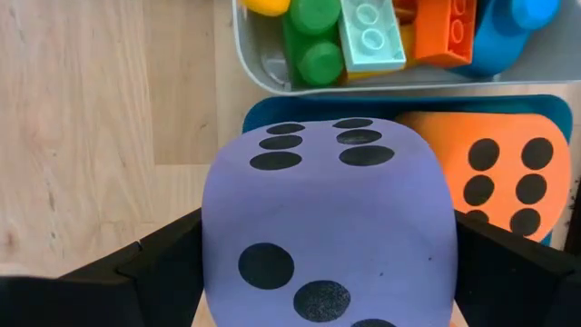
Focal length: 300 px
Find which of the point at [355, 133] and the point at [166, 78] lies farther from the camera.
The point at [166, 78]
Is the point at [201, 230] or is the point at [468, 71] the farther one from the camera?
The point at [468, 71]
the depth at the point at [37, 164] in millimetres? A rough figure will do.
214 mm
What's the camera depth reading for the point at [116, 142] in millimetres? A rough figure will do.
215 mm
From the camera, how far is the point at [119, 110] in millimetres? A rough figure will do.
210 mm
Compute the norm of the vector from the point at [116, 142] to the point at [468, 71]. In millimetres, please. A rough figure will do.
254 mm
What is the true 3D distance from the point at [166, 78] to the point at [355, 133] in millimetres? A rough figure will do.
163 mm
